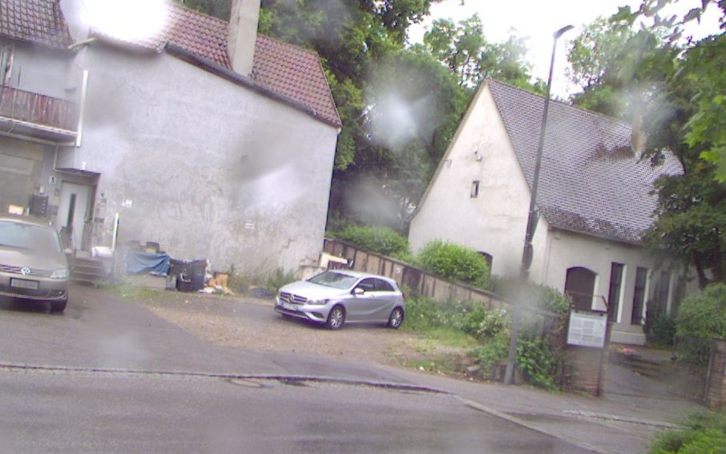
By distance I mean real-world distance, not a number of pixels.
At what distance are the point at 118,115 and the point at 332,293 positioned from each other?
984 centimetres

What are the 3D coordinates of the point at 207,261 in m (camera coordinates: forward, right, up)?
(25.58, -5.07, -1.08)

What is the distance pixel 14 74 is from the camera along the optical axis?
79.2ft

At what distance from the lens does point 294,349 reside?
54.5 feet

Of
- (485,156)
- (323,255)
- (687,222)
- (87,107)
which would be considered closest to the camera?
(87,107)

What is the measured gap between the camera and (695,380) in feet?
74.7

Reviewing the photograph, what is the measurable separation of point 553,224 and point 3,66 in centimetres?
1990

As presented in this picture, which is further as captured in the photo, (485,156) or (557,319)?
(485,156)

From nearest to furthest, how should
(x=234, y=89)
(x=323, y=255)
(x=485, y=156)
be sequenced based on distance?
(x=234, y=89)
(x=323, y=255)
(x=485, y=156)

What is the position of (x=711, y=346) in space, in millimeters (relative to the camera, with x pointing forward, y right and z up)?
(21887, 9459, -3158)

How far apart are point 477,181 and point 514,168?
2.20 meters

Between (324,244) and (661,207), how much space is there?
14.0m

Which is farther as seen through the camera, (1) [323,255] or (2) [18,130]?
(1) [323,255]

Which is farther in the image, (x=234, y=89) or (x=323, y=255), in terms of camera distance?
(x=323, y=255)

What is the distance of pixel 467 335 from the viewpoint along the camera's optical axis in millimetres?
21006

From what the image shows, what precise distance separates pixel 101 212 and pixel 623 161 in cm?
2384

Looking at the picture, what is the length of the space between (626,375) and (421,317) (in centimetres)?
645

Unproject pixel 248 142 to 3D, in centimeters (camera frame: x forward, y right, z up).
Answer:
(2721, -398, 279)

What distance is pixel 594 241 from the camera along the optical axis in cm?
3207

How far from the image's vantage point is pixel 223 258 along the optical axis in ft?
87.9

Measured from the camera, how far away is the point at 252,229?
2734 cm

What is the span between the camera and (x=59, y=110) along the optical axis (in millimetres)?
23854

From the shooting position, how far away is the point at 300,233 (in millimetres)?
28307
